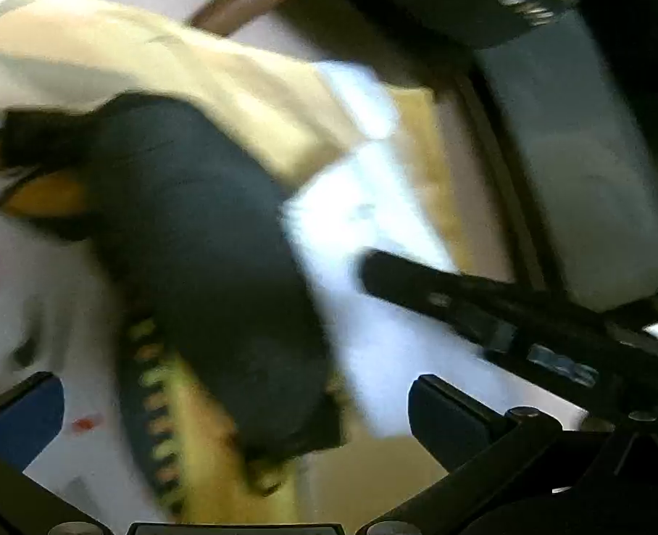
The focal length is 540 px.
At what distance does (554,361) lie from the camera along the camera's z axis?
0.157 m

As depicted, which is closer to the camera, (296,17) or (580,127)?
(296,17)

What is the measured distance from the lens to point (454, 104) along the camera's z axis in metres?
0.415

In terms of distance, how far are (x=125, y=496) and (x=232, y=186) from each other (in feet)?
0.366

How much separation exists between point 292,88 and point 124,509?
21.3cm

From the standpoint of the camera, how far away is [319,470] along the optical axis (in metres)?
0.209

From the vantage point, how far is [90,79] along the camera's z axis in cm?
18.7

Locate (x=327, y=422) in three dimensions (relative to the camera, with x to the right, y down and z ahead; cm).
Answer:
(0.1, 5.9, 20.2)

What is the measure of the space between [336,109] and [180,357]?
17.2 centimetres

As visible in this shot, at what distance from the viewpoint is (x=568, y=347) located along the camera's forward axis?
0.154 metres

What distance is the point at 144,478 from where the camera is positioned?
0.159m

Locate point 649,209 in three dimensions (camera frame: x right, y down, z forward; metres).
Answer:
(0.221, -0.036, 0.322)

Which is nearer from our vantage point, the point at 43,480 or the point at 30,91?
the point at 43,480

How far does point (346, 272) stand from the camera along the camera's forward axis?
0.703ft

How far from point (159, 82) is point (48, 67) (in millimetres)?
48

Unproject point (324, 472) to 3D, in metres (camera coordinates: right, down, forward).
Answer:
(0.000, 0.083, 0.211)

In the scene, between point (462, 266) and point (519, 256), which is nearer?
point (462, 266)

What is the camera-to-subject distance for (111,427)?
15.7 centimetres

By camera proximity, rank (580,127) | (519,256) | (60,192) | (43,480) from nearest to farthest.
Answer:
(43,480)
(60,192)
(580,127)
(519,256)

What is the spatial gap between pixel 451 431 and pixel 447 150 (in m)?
0.291

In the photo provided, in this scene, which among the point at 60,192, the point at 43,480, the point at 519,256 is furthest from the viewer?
the point at 519,256

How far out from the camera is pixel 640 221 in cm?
32.7

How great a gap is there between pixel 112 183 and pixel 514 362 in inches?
5.65
